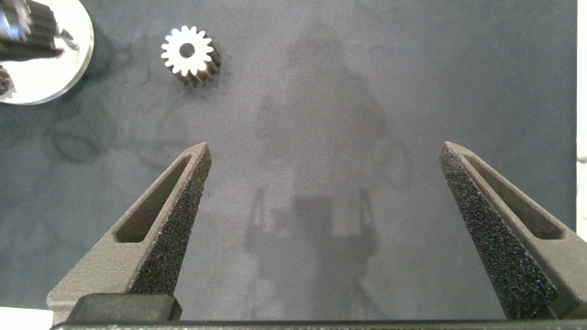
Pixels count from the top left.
From this vantage point, how far off is the dark mat at [385, 82]?
[a] 47.6 cm
[b] 31.4 cm

b

From this vantage point, how far off is the point at [509, 25]?
[a] 14.8 cm
[b] 32.0 cm

b

From this vantage point, how far off is the larger gear at [191, 55]?
[a] 29.3 cm
[b] 59.3 cm

a

From this vantage point, how far off is the point at [152, 15]?
[a] 31.8 cm
[b] 18.3 cm
[c] 6.1 cm
[d] 10.5 cm

a

From this vantage point, how far off is the point at [314, 247]?
[a] 65.2 cm
[b] 29.9 cm

b

From this vantage point, how far off is the point at [547, 136]?
[a] 20.0 cm
[b] 31.1 cm
[c] 48.2 cm
[d] 12.9 cm

b

In this picture, how far from the camera is the point at [513, 134]?
[a] 8.5 cm
[b] 16.3 cm
[c] 31.0 cm

c

How much distance separates the camera from the point at [559, 127]?
[a] 20.7 cm
[b] 31.1 cm
[c] 46.8 cm
[d] 13.8 cm

b

